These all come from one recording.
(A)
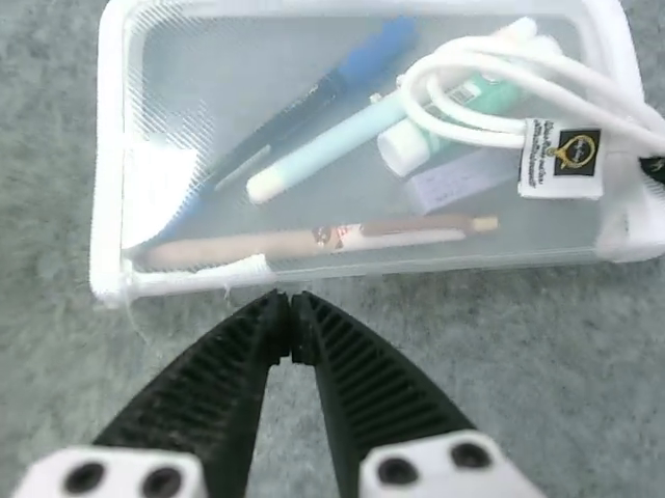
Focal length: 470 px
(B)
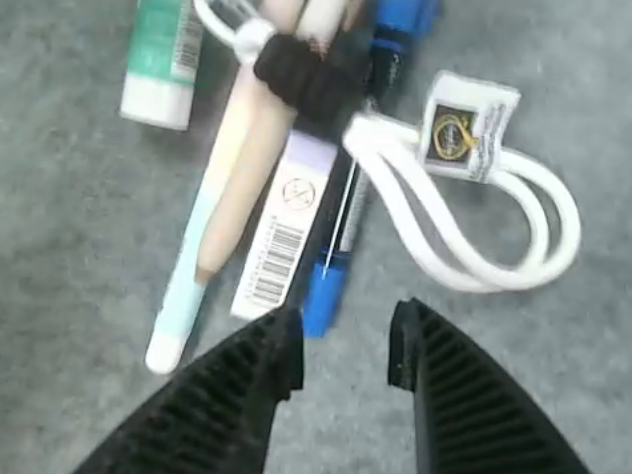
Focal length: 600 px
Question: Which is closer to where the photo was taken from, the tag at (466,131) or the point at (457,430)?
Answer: the point at (457,430)

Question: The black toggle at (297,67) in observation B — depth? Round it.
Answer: roughly 16cm

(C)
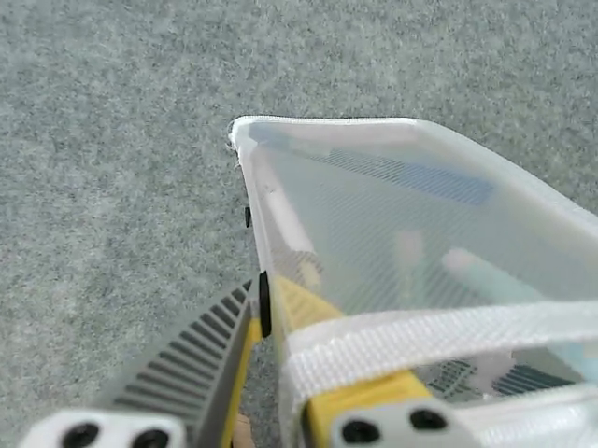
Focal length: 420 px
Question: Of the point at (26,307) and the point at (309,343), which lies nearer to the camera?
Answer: the point at (309,343)

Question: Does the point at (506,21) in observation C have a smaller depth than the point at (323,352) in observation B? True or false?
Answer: false

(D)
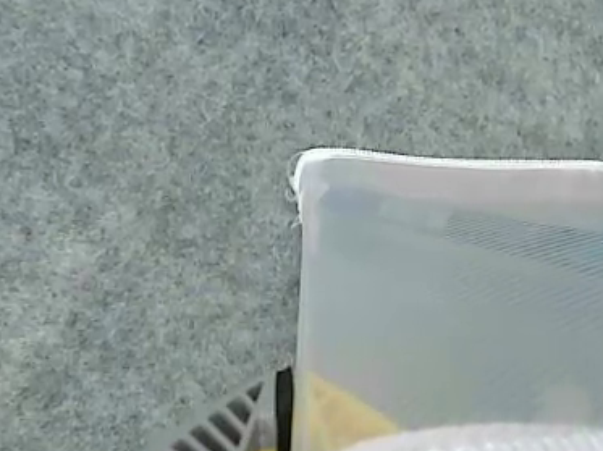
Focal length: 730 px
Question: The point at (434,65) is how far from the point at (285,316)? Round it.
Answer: roughly 11cm

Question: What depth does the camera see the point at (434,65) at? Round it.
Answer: roughly 29cm

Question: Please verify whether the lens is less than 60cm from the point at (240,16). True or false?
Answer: true

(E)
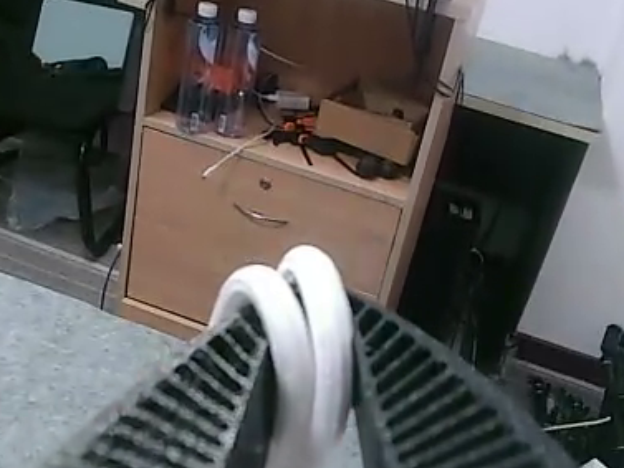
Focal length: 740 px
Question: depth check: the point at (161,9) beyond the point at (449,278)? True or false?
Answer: false

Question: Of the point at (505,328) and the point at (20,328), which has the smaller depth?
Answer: the point at (20,328)

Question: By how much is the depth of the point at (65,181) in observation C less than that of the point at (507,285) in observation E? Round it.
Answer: 143cm

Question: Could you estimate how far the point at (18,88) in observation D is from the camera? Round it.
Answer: roughly 26cm

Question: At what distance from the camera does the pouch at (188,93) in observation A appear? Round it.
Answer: roughly 20cm

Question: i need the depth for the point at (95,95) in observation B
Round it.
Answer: roughly 20cm

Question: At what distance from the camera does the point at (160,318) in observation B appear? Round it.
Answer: roughly 20cm

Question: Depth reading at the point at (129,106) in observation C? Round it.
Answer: roughly 25cm

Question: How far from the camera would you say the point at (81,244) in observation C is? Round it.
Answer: roughly 24cm

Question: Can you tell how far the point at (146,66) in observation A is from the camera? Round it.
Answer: roughly 20cm

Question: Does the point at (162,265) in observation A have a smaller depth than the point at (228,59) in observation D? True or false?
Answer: true

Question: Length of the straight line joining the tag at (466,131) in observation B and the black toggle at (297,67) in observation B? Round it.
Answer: roughly 5cm

